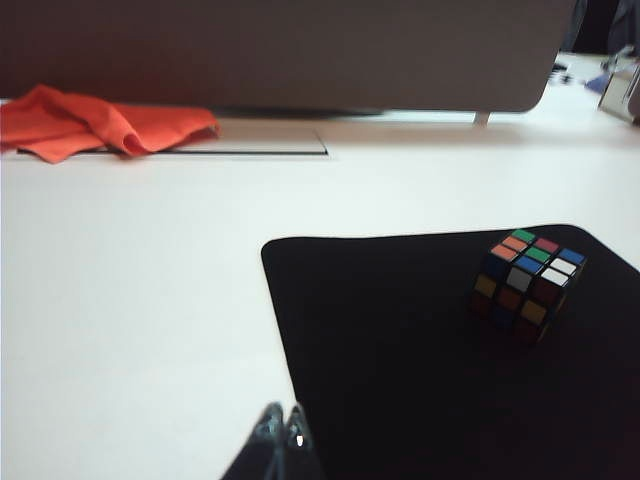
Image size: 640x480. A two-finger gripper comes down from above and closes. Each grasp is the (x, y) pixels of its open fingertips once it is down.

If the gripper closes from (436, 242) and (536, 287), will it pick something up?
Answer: No

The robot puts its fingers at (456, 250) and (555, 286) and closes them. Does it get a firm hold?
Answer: No

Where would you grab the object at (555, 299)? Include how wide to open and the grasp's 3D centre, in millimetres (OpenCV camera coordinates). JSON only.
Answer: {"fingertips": [[478, 264], [575, 312]], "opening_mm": 78, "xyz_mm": [154, 36, 359]}

